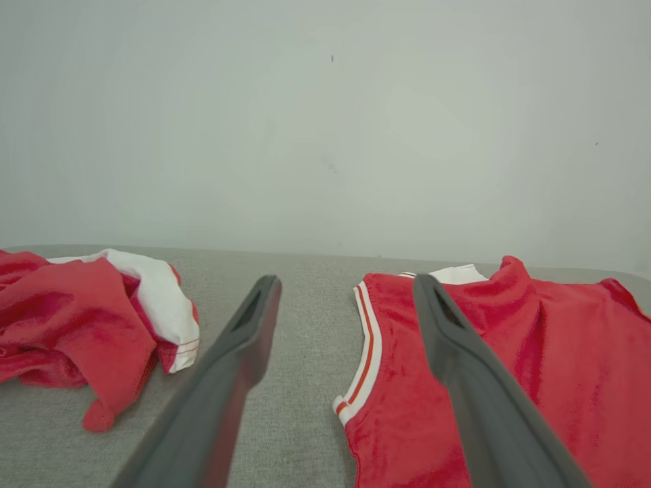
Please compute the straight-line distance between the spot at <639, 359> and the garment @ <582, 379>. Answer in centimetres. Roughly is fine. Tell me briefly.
The segment joining the spot at <639, 359> and the garment @ <582, 379> has a length of 11 centimetres.
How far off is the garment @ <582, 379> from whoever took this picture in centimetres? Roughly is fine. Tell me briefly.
From the viewpoint of this photo, the garment @ <582, 379> is 26 centimetres away.
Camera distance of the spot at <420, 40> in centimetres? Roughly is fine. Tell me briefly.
Seen from the camera, the spot at <420, 40> lies at a depth of 52 centimetres.
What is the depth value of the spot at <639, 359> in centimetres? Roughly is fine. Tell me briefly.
In this image, the depth of the spot at <639, 359> is roughly 30 centimetres.
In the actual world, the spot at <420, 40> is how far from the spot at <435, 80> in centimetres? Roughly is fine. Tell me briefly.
Taking depth into account, the spot at <420, 40> and the spot at <435, 80> are 6 centimetres apart.
